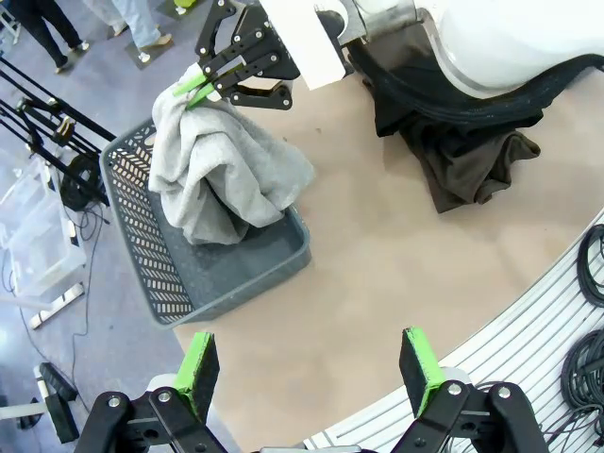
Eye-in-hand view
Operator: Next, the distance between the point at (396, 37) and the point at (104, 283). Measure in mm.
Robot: 1673 millimeters
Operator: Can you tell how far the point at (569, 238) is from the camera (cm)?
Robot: 45.1 centimeters
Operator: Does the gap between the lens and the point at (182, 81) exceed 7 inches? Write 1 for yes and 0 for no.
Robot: 1
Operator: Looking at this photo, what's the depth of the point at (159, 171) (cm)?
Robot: 31.5 centimeters
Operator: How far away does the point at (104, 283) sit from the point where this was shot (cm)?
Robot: 153.5 centimeters
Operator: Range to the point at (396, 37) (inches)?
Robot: 20.5 inches
